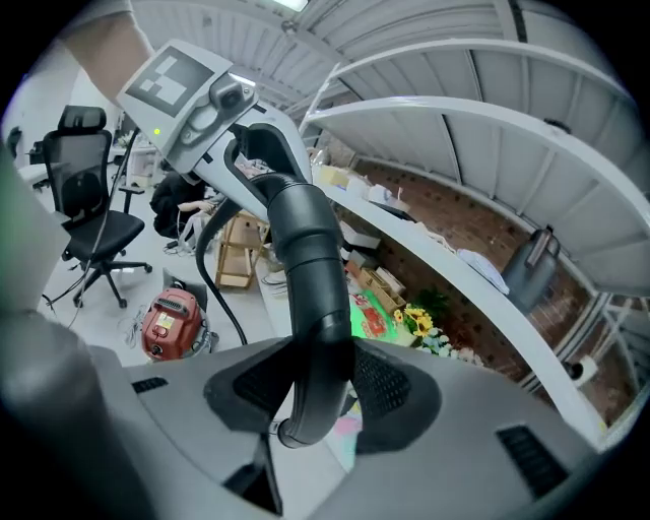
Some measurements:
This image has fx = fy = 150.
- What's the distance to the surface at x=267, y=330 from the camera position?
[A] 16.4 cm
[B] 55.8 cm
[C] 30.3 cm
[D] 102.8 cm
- [D]
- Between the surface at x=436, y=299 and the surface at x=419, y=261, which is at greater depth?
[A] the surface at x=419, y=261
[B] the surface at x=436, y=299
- [A]
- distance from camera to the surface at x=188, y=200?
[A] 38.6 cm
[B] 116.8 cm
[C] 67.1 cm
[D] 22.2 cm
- [B]
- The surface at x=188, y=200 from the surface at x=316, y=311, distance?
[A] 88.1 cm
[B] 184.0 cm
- [B]
